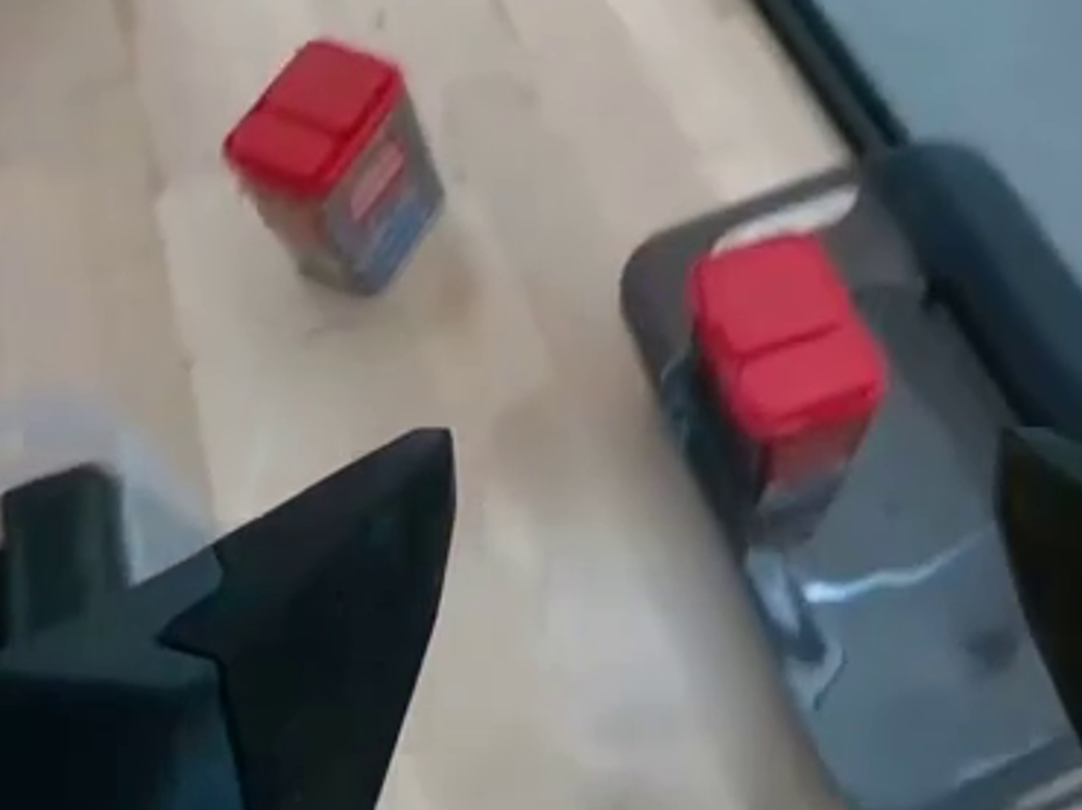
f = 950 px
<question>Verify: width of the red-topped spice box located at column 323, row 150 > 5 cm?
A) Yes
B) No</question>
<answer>A) Yes</answer>
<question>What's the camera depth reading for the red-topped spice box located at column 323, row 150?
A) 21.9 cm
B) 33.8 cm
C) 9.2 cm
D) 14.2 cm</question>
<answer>B) 33.8 cm</answer>
